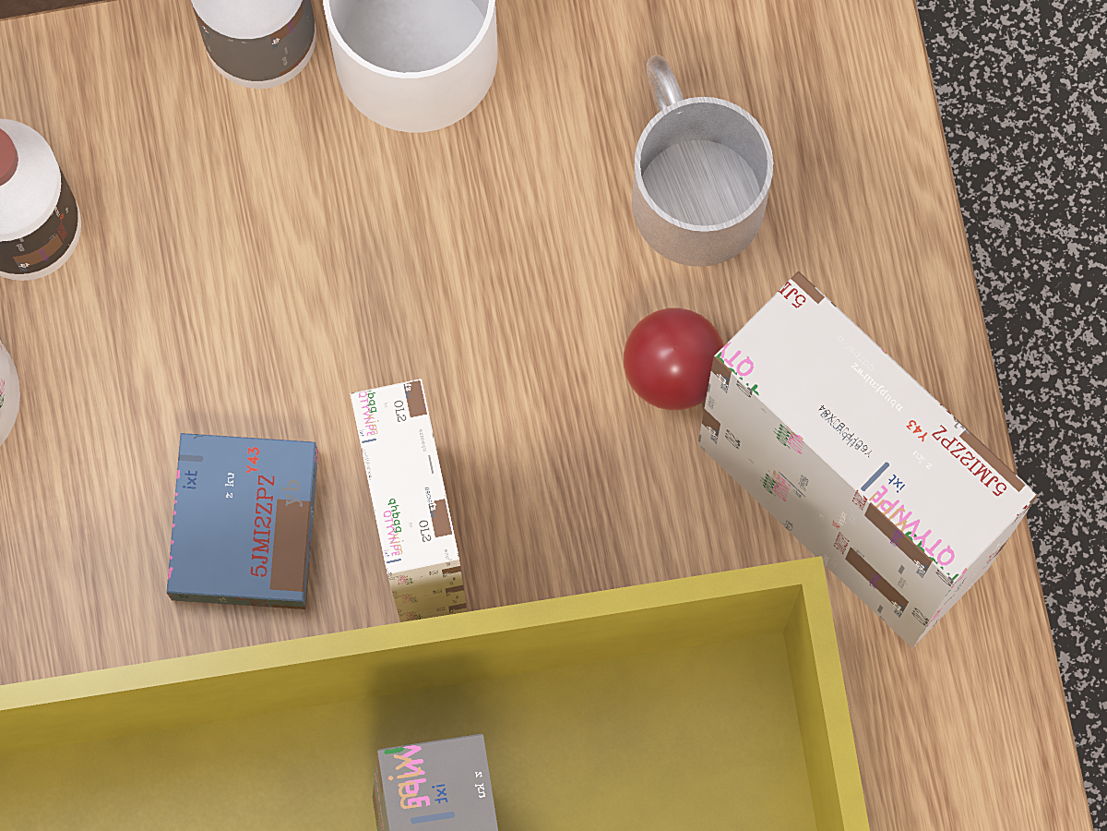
From this vantage point, how far off is the surface at (649, 644)?
Answer:
2.08 metres
From this vantage point, how far off is the surface at (282, 574)?
Answer:
2.10 metres
From this vantage point, how far off is the mug at (698, 174)?
Answer:
2.17 metres
From this vantage point, how far off is the box at (410, 500)?
Answer:
1.96 metres
From this vantage point, how far off is the surface at (566, 770)?
Answer:
2.11 metres
